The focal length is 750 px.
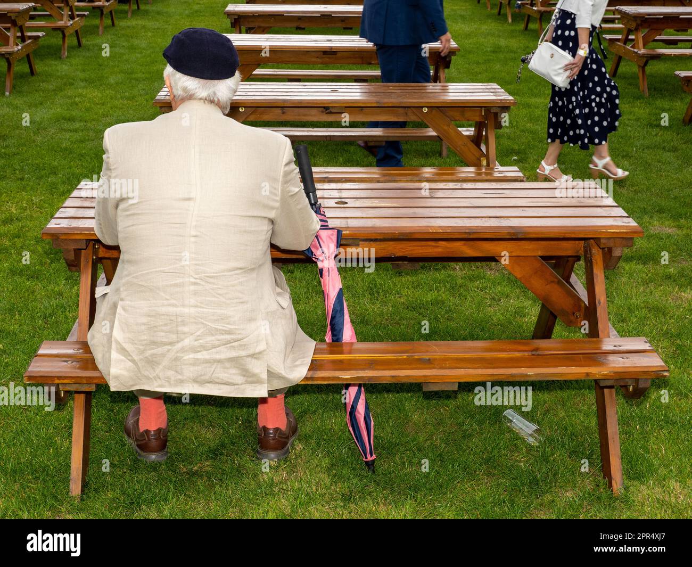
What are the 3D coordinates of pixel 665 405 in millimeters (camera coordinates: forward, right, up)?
(3693, 1569, -599)

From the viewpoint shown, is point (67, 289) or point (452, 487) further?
point (67, 289)

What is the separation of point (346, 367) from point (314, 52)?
16.8 feet

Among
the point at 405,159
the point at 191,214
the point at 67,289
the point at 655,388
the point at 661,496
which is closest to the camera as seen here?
the point at 191,214

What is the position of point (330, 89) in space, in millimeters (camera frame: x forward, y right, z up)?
(5934, -120, 1533)

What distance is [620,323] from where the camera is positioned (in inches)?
173

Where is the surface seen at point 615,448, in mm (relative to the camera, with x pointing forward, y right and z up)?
(3191, 1144, -698)

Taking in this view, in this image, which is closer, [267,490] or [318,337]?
[267,490]

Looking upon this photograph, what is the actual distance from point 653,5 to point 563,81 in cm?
731

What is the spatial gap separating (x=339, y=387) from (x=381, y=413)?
0.28 metres

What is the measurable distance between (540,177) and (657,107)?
128 inches

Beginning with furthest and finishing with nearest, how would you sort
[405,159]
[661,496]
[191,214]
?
1. [405,159]
2. [661,496]
3. [191,214]

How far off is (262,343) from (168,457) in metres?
0.93

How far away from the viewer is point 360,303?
4586 mm

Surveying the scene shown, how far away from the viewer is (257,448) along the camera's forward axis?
11.1 ft

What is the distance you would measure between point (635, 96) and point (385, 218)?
7.24 metres

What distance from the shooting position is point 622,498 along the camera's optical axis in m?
3.12

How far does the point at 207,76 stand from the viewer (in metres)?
2.57

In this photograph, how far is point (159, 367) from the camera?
2.70m

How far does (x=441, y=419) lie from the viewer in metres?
3.63

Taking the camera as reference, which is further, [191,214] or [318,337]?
[318,337]

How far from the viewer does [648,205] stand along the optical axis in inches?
239

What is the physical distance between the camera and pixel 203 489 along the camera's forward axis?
3.13 meters
